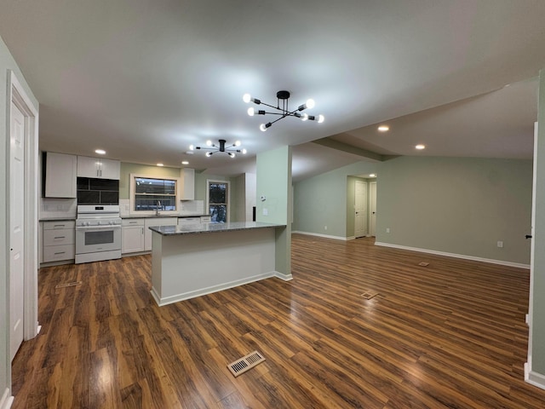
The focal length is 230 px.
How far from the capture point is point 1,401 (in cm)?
137

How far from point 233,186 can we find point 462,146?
20.4 ft

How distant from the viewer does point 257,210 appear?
4535mm

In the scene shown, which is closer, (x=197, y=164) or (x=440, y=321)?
(x=440, y=321)

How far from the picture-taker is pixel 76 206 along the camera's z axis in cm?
504

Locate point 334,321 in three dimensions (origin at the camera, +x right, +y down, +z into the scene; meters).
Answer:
(0.69, 1.31, 2.54)

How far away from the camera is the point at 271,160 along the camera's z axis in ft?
13.9

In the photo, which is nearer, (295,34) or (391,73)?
(295,34)

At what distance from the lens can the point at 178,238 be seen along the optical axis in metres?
3.02

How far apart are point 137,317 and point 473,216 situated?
683 cm

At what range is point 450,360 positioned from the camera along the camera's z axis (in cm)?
193

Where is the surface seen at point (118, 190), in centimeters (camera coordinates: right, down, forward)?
(-378, -35, 557)

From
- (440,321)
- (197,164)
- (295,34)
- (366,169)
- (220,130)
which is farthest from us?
(366,169)

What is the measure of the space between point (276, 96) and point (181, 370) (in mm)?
2471

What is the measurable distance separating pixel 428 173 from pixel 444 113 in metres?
3.50

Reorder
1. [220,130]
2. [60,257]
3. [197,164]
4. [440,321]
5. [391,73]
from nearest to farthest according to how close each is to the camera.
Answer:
1. [391,73]
2. [440,321]
3. [220,130]
4. [60,257]
5. [197,164]

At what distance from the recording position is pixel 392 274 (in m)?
4.18

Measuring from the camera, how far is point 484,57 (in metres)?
1.52

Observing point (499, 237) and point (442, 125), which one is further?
point (499, 237)

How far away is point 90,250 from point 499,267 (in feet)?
28.1

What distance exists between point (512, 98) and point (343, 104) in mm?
1736

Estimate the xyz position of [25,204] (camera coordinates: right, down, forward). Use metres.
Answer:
(-2.27, 0.00, 2.08)

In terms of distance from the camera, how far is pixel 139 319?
2.54m
